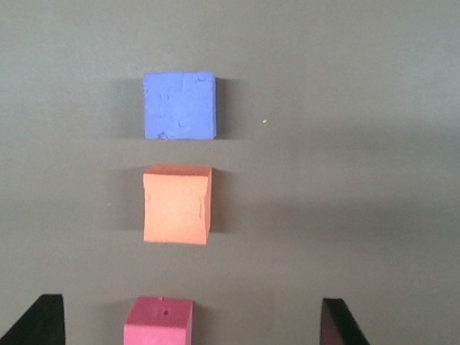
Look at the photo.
The Euclidean distance from the gripper fingertips to the orange block is 0.236 m.
To point right at the red-pink cube @ (158, 341), I need to shift 0.050 m left and 0.135 m down.
The purple-blue cube @ (180, 106) is positioned to the gripper's left.
For the fingertips to be even with the purple-blue cube @ (180, 106), the arm must advance 0.228 m.
The fingertips would come level with the red-pink cube @ (158, 341) after a forward move of 0.241 m.
